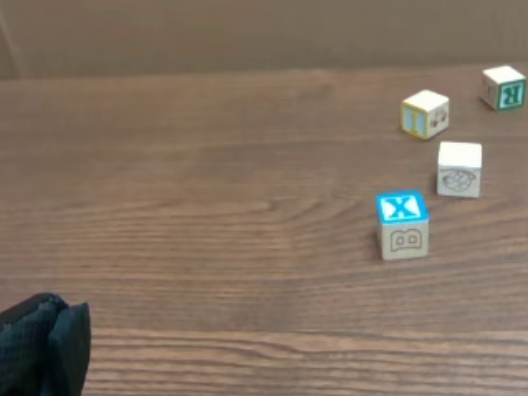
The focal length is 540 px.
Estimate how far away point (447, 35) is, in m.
0.612
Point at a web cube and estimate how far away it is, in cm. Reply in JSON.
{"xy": [426, 108], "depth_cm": 46.5}
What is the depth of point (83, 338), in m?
0.104
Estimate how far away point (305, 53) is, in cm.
65.0
